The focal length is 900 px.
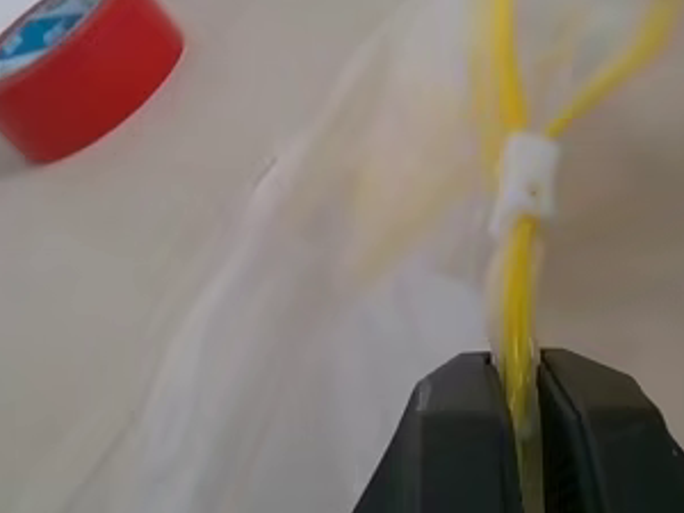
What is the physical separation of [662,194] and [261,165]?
6.70 inches

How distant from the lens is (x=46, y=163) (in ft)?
1.56

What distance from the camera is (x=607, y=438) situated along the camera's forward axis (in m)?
0.07

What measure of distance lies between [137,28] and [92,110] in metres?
0.05

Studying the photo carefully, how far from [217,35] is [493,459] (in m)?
0.43

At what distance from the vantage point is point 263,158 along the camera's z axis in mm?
347

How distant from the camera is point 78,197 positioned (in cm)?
42.6

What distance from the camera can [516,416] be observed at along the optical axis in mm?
87

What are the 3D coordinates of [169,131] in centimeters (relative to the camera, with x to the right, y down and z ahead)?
(-7.8, -5.7, 42.3)

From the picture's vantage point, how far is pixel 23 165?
495 millimetres

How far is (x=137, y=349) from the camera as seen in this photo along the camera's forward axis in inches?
11.77

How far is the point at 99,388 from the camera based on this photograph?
29.7 cm

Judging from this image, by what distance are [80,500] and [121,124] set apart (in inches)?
9.60

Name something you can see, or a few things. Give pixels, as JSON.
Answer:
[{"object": "yellow seal strip", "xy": [500, 53]}]

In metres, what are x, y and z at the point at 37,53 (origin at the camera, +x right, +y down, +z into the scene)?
(-0.149, -0.100, 0.465)
